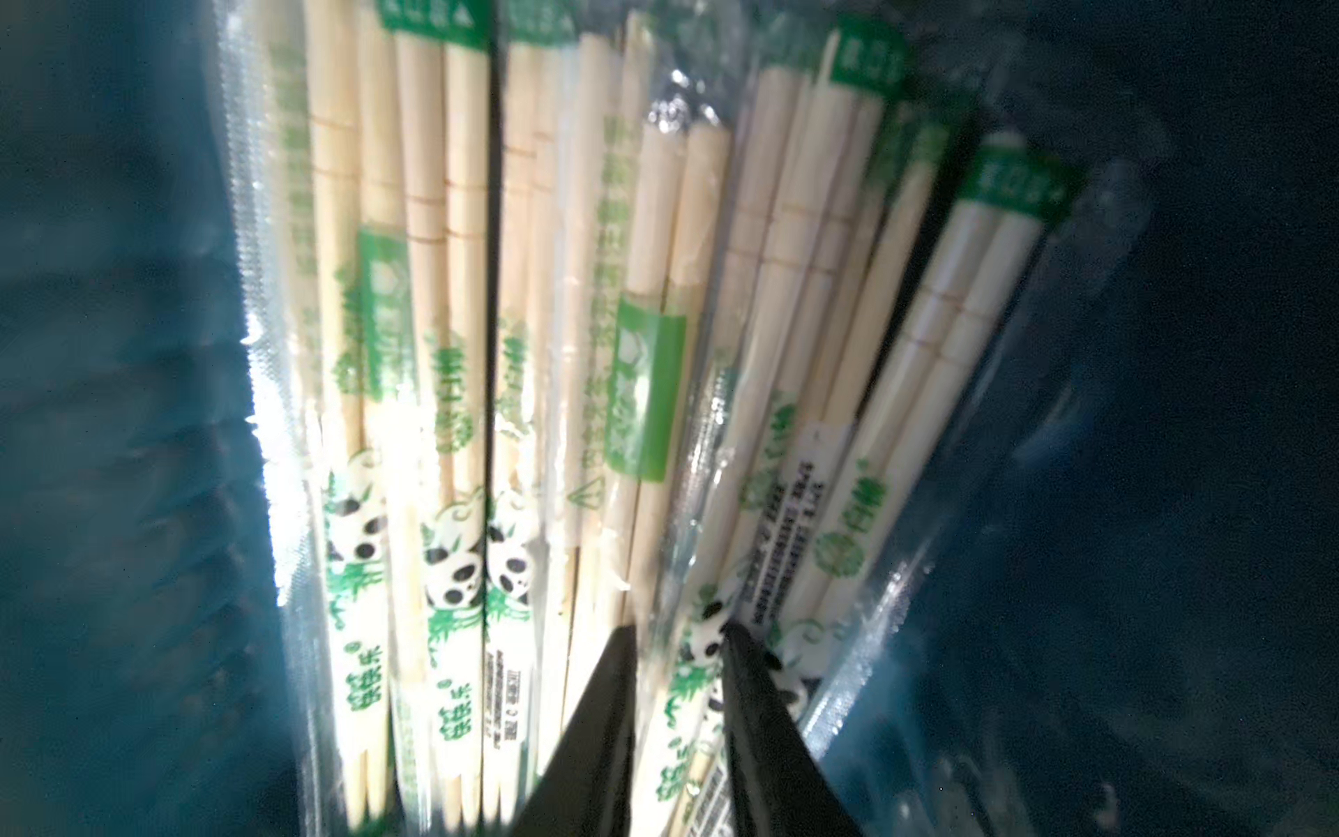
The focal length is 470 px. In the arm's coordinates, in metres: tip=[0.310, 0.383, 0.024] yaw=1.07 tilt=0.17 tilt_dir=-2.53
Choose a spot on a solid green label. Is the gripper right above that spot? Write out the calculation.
Solid green label: at (648, 344)
Going straight down, the gripper lands at: (670, 670)
Gap right in the picture: about -0.005 m
Gap up in the picture: about 0.062 m
Picture right, in the arm's axes = (cos(yaw), sin(yaw)) = (cos(1.07), sin(1.07)) = (0.480, 0.877)
Picture up, in the arm's axes = (-sin(yaw), cos(yaw)) = (-0.877, 0.480)
Move = gap right * picture right + gap up * picture up = -0.005 * (0.480, 0.877) + 0.062 * (-0.877, 0.480) = (-0.057, 0.025) m
Goal = tip + move = (0.310, 0.383) + (-0.057, 0.025) = (0.253, 0.408) m
Length of the move = sqrt((-0.057)^2 + 0.025^2) = 0.062 m
Lined up (within 0.02 m)? 0.062 >= 0.02, so no
